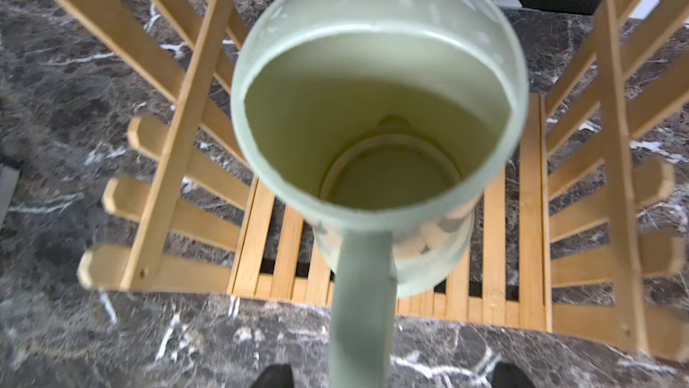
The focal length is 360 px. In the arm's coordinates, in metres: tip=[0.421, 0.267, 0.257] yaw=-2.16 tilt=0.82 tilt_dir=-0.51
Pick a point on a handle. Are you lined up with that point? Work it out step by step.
Handle: at (365, 272)
Where the gripper would land, going straight down: (394, 366)
Gap right in the picture ≈ -0.009 m
Gap up in the picture ≈ 0.026 m
Picture right, in the arm's axes = (cos(yaw), sin(yaw)) = (cos(-2.16), sin(-2.16)) = (-0.556, -0.831)
Picture up, in the arm's axes = (-sin(yaw), cos(yaw)) = (0.831, -0.556)
Move = gap right × picture right + gap up × picture up = -0.009 × (-0.556, -0.831) + 0.026 × (0.831, -0.556) = (0.027, -0.007) m
New position = tip + move = (0.421, 0.267) + (0.027, -0.007) = (0.448, 0.260) m
Length of the move = √(0.027² + (-0.007)²) = 0.028 m
Lined up (within 0.02 m)? 0.028 ≥ 0.02, so no
